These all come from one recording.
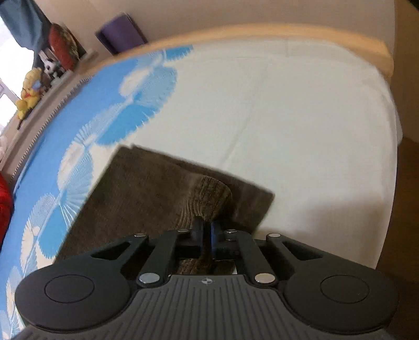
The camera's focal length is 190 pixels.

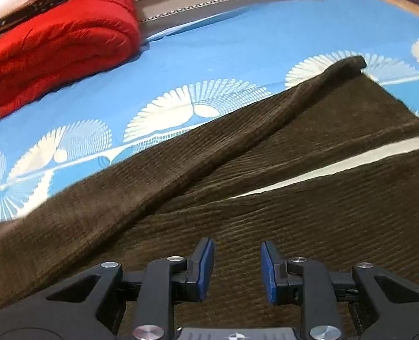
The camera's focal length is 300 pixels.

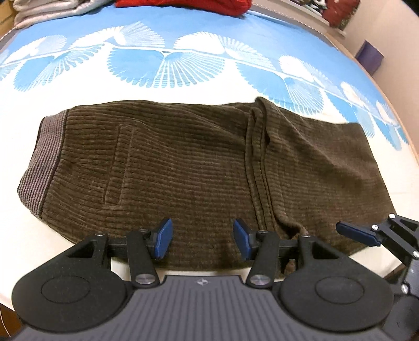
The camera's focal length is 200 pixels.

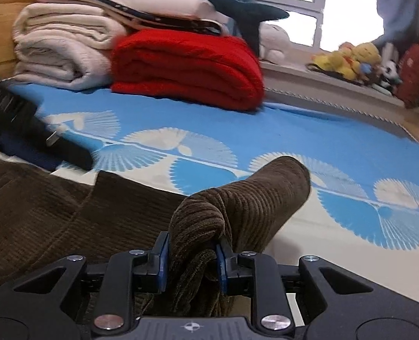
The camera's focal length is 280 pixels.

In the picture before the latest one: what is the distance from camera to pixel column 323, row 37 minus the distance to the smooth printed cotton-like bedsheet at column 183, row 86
0.615 m

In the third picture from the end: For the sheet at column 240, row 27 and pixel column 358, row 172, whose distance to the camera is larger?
The sheet at column 240, row 27

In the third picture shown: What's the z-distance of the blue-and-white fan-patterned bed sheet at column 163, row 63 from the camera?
0.367 m

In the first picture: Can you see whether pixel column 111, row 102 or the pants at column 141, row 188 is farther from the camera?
Pixel column 111, row 102

